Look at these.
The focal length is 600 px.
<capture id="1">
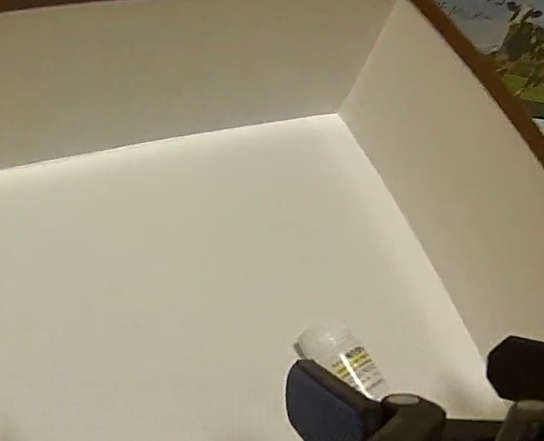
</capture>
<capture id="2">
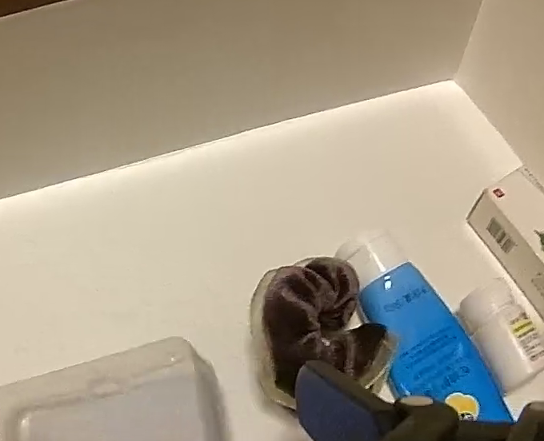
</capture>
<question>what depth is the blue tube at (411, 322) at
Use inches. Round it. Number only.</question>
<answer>10</answer>
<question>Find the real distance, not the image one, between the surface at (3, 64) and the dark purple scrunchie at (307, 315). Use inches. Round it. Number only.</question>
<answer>6</answer>
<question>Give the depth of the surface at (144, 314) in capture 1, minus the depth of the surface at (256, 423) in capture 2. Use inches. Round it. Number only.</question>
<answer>2</answer>
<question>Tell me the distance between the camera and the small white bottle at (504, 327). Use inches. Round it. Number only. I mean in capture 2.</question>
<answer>10</answer>
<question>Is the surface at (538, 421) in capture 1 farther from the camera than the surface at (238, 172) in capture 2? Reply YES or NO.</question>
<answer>NO</answer>
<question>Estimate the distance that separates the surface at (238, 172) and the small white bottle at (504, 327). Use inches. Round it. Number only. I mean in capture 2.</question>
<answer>6</answer>
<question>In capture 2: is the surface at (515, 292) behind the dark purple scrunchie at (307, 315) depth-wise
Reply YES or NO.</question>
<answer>YES</answer>
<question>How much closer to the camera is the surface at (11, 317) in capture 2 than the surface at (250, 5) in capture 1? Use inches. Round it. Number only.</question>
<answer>2</answer>
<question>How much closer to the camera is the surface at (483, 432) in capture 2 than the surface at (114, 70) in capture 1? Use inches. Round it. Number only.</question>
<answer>7</answer>
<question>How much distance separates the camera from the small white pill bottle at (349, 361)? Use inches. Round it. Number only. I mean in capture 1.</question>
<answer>11</answer>
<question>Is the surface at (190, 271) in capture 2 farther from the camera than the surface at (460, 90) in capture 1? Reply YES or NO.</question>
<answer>NO</answer>
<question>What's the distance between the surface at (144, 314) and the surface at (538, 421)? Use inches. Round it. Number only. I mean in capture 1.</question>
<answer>9</answer>
